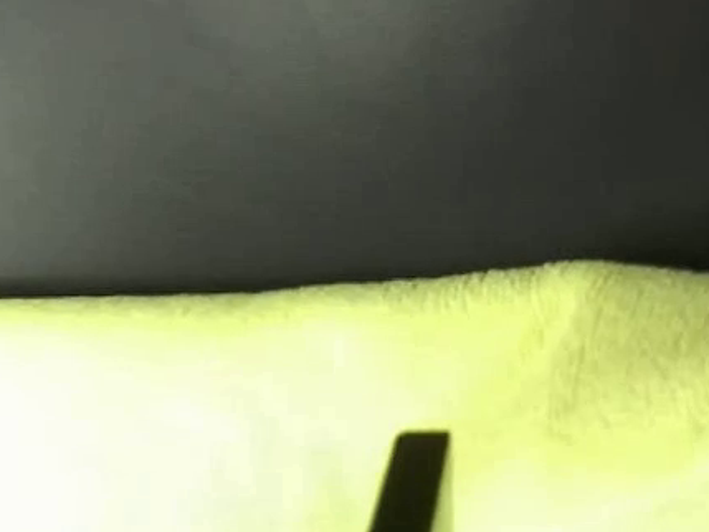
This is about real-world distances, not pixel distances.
[request] The spot at (230, 496) is how far from the spot at (271, 78)? Round it.
[reply] about 0.10 meters
[request] What distance separates the spot at (250, 314) from the spot at (658, 293)? Round it.
[reply] about 0.10 meters
[request] Which has the lower depth value, the spot at (306, 299) or the spot at (650, 23)?
[reply] the spot at (650, 23)
[request] How far is the spot at (230, 496) from where the picture was taken? Round it.
[reply] about 0.28 meters
[request] depth check: the spot at (658, 293) beyond the spot at (116, 481)? Answer yes or no.
[reply] no
[request] The spot at (250, 314) — depth? Round it.
[reply] about 0.26 meters
[request] Less than 0.56 meters between the lens and the spot at (271, 78)? Answer yes or no.
[reply] yes
